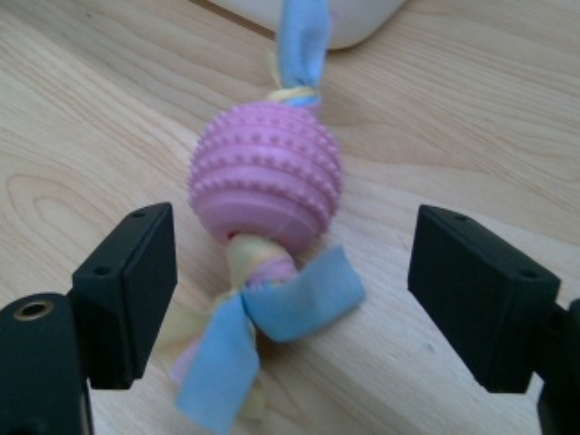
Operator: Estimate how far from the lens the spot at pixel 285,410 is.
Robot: About 13.9 centimetres.
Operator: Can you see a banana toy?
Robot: No.
